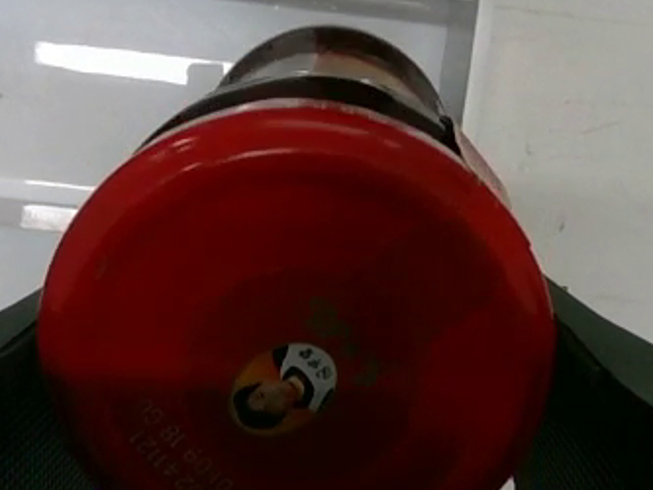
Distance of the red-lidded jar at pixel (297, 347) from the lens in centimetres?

9.7 centimetres

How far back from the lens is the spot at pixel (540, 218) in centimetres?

26.1 centimetres

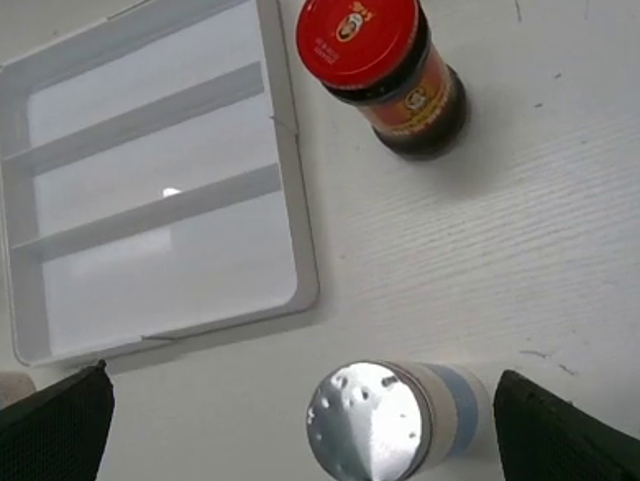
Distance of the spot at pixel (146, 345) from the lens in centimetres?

51.6 centimetres

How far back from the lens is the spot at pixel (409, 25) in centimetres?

32.8 centimetres

